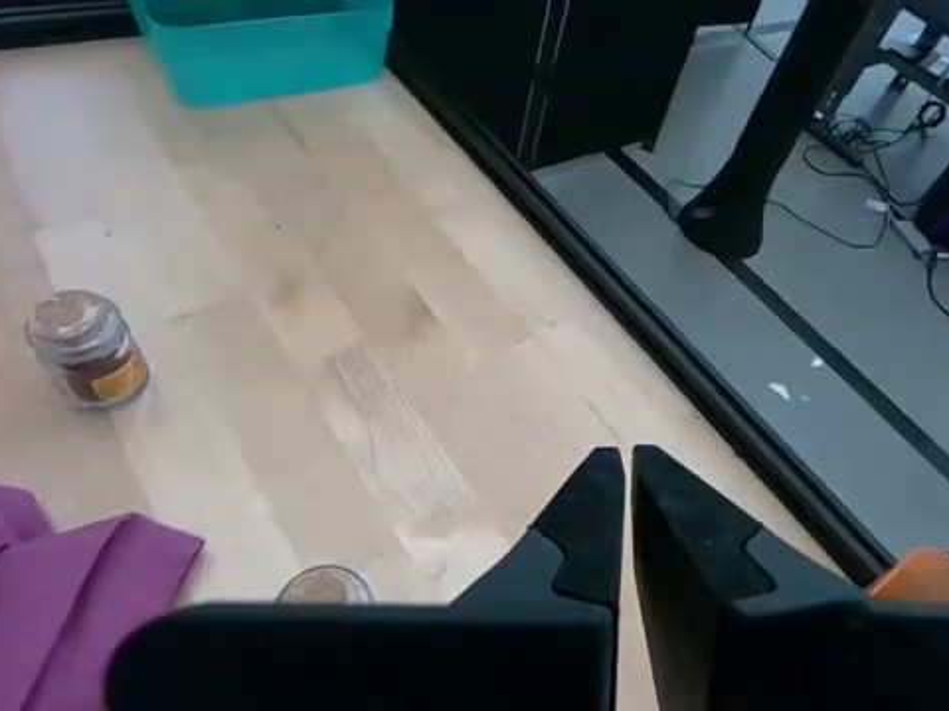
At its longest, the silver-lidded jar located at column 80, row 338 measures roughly 0.061 meters.
